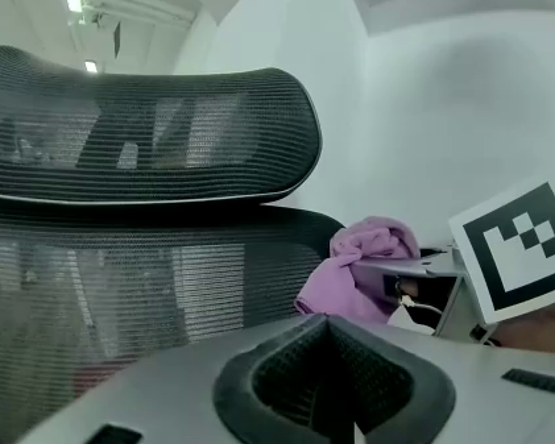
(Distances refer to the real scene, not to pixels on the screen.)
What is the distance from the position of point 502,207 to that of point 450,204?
0.622 ft

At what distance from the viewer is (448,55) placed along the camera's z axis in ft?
0.580

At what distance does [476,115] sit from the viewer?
16.4cm

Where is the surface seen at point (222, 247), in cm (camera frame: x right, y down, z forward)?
(-5.1, 2.3, 18.4)

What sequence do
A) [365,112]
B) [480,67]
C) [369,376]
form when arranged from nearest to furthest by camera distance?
[369,376]
[480,67]
[365,112]

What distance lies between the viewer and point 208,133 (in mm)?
156

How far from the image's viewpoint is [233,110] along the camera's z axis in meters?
0.161

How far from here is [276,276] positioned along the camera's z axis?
0.195m

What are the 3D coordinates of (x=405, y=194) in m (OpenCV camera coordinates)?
(0.195, -0.044, 0.262)

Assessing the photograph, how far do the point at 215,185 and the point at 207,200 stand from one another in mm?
14

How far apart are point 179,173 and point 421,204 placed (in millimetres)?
302

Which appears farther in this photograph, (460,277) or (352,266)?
(352,266)

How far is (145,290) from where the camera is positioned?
0.538 feet

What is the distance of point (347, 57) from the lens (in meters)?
0.264

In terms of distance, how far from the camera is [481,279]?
0.071 meters

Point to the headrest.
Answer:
(121, 136)

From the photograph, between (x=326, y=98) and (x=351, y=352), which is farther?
(x=326, y=98)

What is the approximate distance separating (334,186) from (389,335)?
0.843 feet
